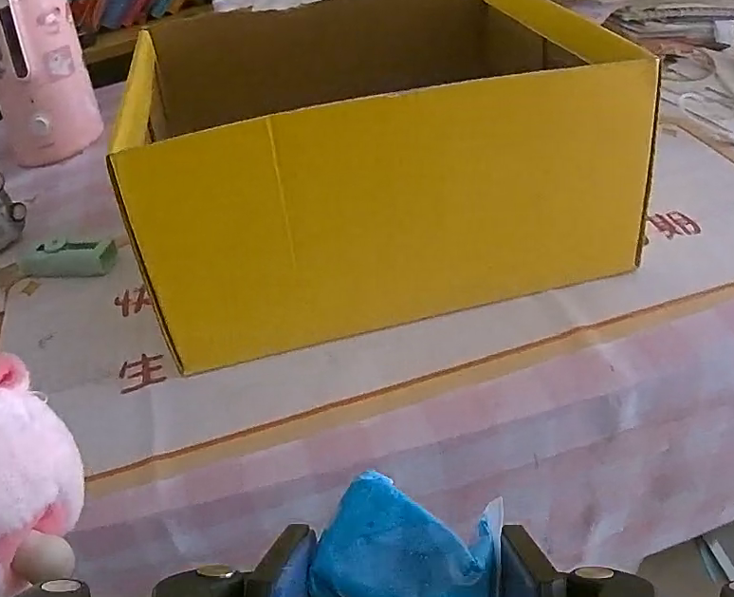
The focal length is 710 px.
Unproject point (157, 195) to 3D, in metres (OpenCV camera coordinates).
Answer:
(-0.082, -0.041, 0.269)

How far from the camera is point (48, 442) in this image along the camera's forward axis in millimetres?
151

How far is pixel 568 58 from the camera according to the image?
0.363 metres

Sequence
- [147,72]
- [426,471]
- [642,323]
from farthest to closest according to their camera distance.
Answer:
[147,72] → [642,323] → [426,471]

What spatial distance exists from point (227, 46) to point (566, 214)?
250mm

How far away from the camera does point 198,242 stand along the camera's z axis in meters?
0.286

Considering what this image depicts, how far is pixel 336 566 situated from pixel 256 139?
0.605ft

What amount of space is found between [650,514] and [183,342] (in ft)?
0.872

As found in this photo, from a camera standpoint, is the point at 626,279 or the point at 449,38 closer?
the point at 626,279

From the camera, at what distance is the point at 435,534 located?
0.409 feet

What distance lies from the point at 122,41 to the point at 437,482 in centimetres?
65.2

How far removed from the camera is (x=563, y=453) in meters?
0.305

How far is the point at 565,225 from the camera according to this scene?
0.325 meters

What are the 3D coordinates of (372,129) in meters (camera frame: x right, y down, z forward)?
(0.002, -0.066, 0.274)

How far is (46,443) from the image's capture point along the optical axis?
15.1cm

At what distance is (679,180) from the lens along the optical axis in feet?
1.404

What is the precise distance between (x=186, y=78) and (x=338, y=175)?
21.6 cm

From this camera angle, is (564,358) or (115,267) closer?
(564,358)

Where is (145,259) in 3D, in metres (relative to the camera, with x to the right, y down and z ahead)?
(-0.092, -0.017, 0.285)

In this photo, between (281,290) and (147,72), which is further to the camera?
(147,72)

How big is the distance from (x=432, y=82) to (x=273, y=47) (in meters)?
0.115

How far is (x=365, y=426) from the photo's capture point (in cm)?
29.2

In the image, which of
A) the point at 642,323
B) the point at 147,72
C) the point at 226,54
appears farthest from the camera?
the point at 226,54
